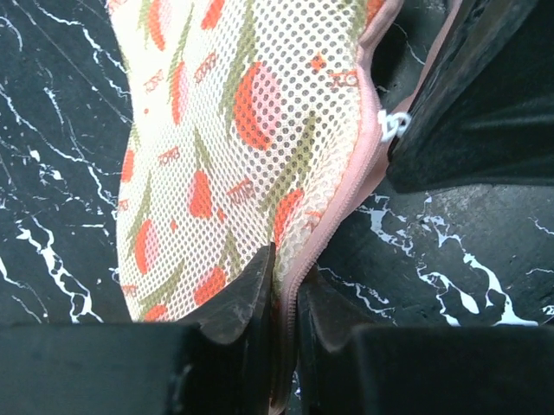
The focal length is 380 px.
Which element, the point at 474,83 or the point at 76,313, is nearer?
the point at 474,83

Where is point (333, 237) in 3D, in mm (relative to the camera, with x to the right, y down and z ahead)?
(35, 18, 227)

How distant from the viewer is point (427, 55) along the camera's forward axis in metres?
0.199

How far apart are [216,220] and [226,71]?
2.46 inches

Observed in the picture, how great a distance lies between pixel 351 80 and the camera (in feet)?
0.399

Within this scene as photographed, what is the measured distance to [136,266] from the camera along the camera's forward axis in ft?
0.668

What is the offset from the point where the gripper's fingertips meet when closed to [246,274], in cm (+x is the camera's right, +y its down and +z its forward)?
(-1.2, 0.0, -3.6)

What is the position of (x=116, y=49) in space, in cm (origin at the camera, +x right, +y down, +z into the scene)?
(-10.3, -10.2, 24.4)

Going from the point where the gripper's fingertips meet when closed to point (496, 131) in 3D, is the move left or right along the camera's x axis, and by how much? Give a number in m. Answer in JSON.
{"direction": "right", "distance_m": 0.057}

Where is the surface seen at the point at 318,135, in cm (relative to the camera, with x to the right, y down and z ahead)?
(1.4, -2.4, 12.6)

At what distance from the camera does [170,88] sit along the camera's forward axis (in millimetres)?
191

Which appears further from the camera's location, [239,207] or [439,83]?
[239,207]

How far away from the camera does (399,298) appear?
223 millimetres

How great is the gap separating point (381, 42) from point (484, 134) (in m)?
0.124

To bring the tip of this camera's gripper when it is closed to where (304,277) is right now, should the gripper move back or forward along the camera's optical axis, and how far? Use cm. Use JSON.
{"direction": "back", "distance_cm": 4.1}

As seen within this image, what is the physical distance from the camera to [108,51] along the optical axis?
0.245 metres

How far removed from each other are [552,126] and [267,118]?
0.279 feet

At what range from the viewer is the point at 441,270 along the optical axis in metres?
0.214

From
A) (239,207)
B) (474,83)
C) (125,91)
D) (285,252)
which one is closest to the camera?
(474,83)

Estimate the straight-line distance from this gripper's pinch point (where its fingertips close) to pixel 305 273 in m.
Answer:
0.040

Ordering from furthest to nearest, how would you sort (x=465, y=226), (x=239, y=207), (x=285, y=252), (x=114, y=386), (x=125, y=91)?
(x=125, y=91) > (x=465, y=226) > (x=239, y=207) > (x=285, y=252) > (x=114, y=386)

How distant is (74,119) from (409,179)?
0.233m

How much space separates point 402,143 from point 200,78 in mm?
92

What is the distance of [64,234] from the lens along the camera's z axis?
0.905 feet

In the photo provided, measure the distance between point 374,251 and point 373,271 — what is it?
0.013 meters

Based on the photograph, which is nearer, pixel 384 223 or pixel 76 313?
pixel 384 223

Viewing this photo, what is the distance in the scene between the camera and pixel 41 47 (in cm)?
25.7
